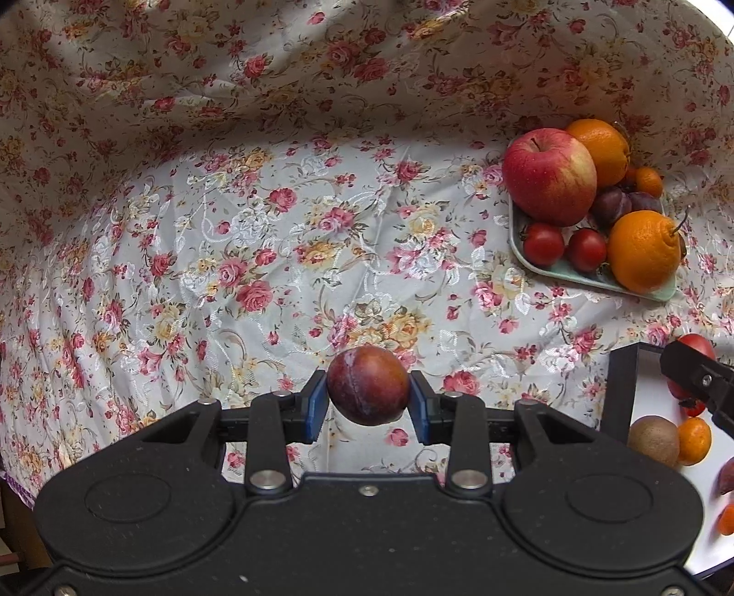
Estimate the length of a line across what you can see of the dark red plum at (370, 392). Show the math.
Real size ≈ 3.3 cm
Opposite edges: (359, 346), (378, 425)
Size in pixels = √((378 − 359)² + (425 − 346)²) = 81 px
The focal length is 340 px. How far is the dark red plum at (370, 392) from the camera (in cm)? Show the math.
Distance = focal length × real size / size in pixels = 340 × 3.3 / 81 = 13.9 cm
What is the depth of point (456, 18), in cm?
18.8
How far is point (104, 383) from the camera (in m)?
0.233
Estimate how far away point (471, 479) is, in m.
0.060
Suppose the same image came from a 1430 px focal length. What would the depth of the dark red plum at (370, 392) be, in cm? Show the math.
Distance = focal length × real size / size in pixels = 1430 × 3.3 / 81 = 58.3 cm
